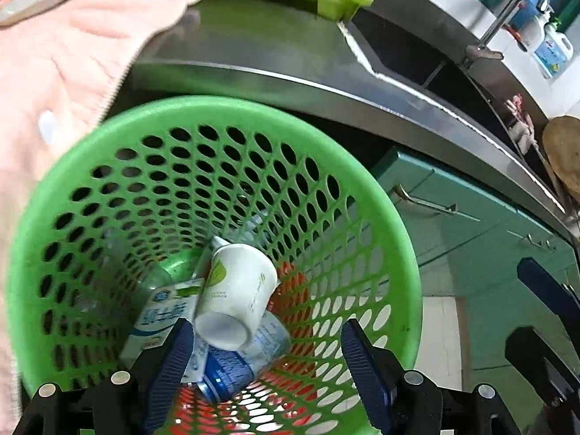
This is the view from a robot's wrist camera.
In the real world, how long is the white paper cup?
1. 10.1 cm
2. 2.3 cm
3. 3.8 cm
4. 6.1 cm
1
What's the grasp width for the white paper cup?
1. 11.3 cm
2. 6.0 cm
2
